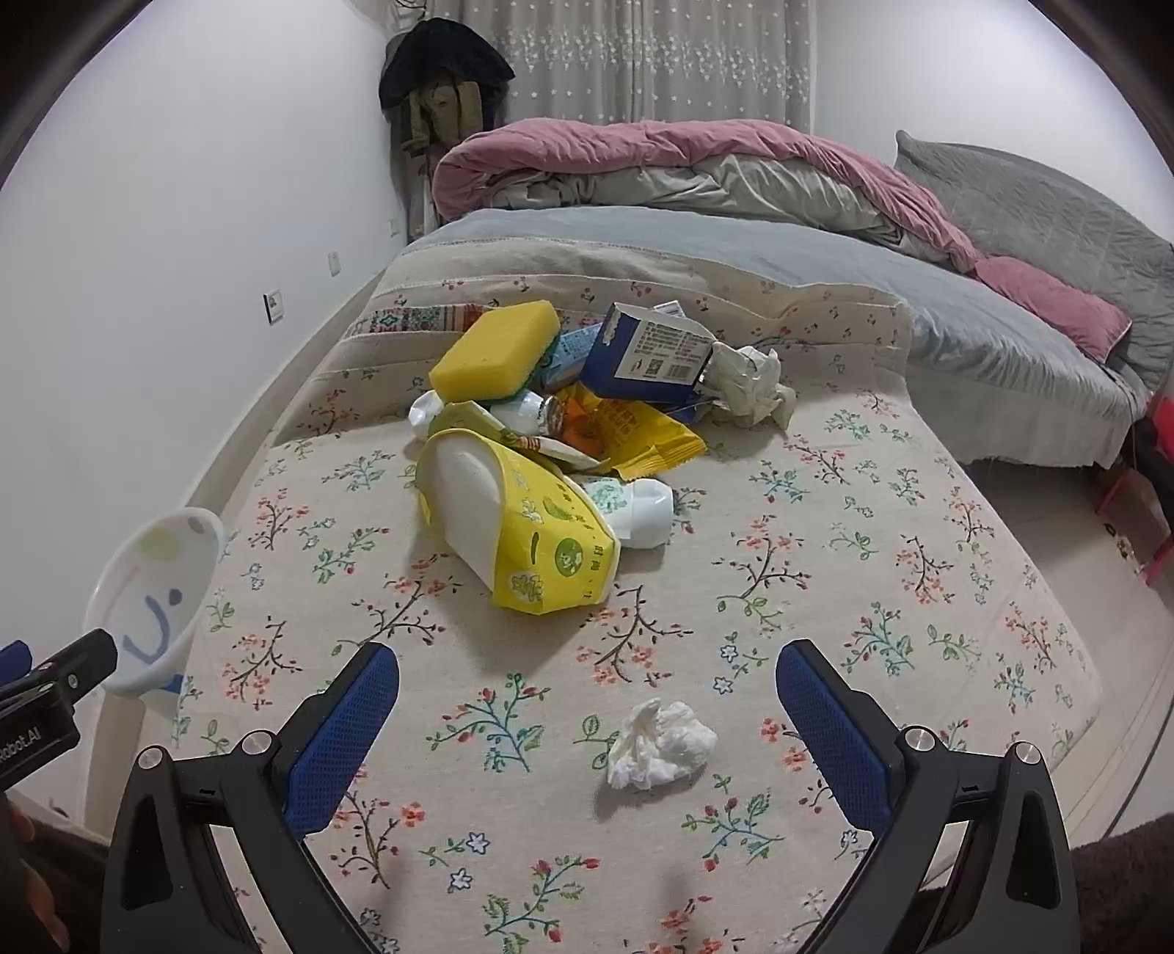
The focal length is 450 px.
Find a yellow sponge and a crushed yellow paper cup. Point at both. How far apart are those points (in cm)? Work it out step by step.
Yellow sponge: pixel (491, 362), depth ≈ 25.2 cm
Crushed yellow paper cup: pixel (527, 531), depth ≈ 18.2 cm
Offset across the image ≈ 10.2 cm
Depth offset = 25.2 − 18.2 = 7.0 cm
Distance = √(offset across the image² + depth offset²) = √(10.2² + 7.0²) = 12.4 cm
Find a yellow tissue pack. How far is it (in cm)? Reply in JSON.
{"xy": [646, 442], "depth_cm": 27.7}
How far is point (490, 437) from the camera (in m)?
0.227
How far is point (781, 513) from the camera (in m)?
0.273
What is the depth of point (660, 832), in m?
0.146
